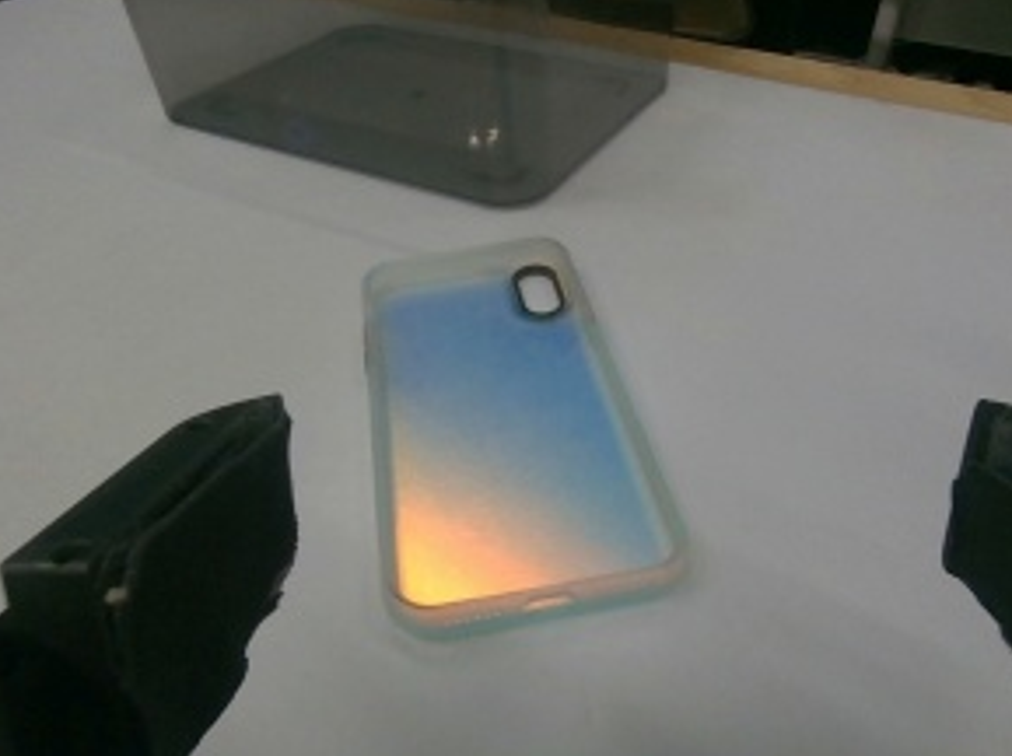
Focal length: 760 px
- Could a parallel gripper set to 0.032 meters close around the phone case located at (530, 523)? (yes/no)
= No
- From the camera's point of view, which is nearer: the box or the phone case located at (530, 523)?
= phone case
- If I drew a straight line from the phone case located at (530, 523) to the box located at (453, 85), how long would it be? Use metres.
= 0.18
